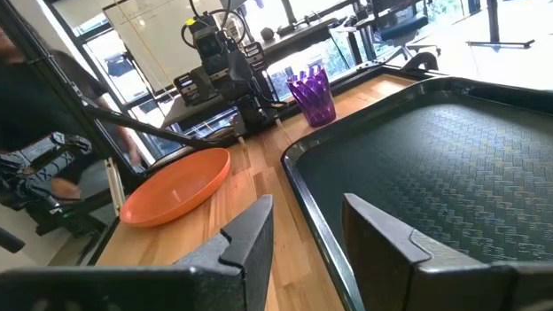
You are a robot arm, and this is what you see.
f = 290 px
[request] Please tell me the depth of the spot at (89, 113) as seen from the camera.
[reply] 68.3 centimeters
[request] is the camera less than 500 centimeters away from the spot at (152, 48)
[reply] yes
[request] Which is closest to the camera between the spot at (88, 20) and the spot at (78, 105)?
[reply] the spot at (78, 105)
